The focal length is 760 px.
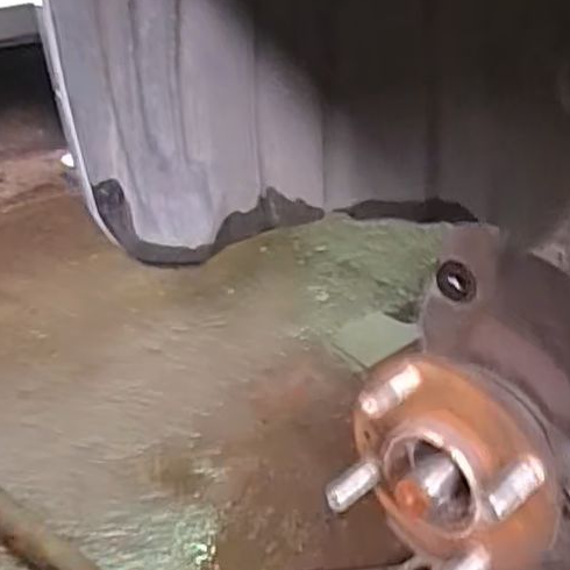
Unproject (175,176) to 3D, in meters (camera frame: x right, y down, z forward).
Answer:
(-0.094, -0.094, 0.655)

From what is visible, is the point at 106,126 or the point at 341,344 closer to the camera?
the point at 106,126

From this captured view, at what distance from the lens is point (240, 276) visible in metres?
1.246

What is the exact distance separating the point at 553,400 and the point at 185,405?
0.668m

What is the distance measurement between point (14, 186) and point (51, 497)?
3.299 feet

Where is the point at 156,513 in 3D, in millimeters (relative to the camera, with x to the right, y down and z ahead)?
(-134, 240, 816)

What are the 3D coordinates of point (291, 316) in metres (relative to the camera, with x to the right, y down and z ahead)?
(0.010, 0.048, 1.142)

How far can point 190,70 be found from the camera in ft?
2.073

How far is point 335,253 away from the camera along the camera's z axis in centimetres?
128.8

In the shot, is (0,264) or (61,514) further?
(0,264)

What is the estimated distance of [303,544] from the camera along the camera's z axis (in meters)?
0.765

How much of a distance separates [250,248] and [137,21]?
0.721 m

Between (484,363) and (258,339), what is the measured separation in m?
0.741

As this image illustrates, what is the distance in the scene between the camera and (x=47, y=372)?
108.2 cm

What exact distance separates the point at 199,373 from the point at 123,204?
1.480 feet

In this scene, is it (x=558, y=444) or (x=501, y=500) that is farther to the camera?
(x=558, y=444)

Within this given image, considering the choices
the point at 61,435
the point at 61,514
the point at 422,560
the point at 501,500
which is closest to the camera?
the point at 501,500

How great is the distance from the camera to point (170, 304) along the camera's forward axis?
1193 mm

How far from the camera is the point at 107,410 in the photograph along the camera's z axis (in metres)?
0.988

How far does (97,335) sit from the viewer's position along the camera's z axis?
3.706ft

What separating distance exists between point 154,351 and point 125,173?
0.513 meters

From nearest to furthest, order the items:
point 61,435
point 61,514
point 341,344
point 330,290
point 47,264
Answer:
point 61,514
point 61,435
point 341,344
point 330,290
point 47,264

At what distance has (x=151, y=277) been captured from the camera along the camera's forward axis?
4.090 feet
